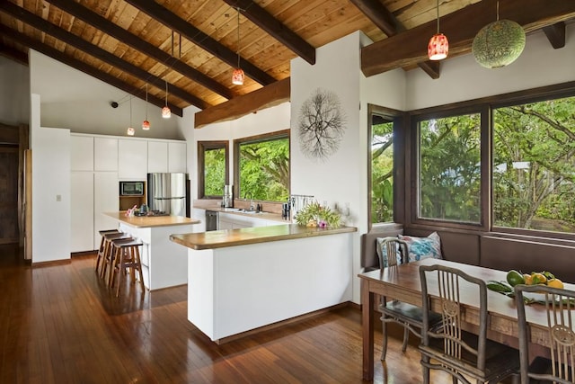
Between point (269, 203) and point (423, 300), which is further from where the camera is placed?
point (269, 203)

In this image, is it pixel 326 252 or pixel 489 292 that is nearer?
pixel 489 292

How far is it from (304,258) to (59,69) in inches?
243

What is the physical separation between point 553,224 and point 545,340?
210 centimetres

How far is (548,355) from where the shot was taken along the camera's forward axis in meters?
2.54

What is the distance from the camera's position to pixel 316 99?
4305 mm

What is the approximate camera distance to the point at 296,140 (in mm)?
4637

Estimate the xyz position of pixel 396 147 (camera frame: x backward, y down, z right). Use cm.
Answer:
(-441, -54, 135)

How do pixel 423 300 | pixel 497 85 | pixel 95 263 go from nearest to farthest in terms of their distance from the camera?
pixel 423 300, pixel 497 85, pixel 95 263

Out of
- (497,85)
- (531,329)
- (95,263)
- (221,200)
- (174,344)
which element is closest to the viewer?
(531,329)

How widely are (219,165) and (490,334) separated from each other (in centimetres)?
571

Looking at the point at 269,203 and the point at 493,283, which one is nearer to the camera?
the point at 493,283

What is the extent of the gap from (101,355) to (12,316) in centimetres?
157

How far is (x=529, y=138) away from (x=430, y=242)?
139 centimetres

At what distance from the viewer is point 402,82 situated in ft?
14.2

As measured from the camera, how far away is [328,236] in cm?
378

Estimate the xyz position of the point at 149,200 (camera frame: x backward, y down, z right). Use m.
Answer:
(-7.28, 0.17, -2.82)

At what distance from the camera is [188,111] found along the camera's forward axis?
25.1 feet

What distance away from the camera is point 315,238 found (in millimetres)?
3670

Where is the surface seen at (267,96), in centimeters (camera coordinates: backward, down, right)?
(-521, -139, -30)

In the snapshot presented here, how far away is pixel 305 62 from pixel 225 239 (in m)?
2.56

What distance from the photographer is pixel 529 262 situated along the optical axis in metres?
3.23

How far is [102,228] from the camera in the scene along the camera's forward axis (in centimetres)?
686
